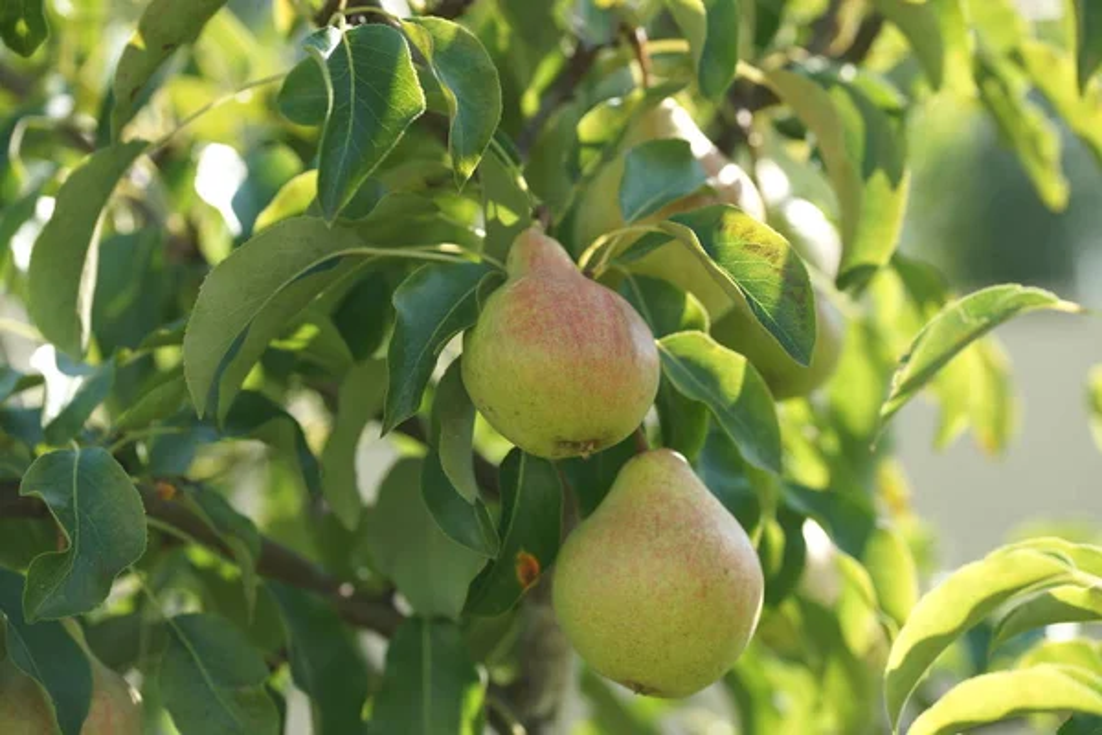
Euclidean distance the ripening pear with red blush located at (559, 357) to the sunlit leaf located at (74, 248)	232 mm
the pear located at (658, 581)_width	70 mm
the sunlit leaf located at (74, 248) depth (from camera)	918 mm
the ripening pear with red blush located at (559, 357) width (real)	61 mm
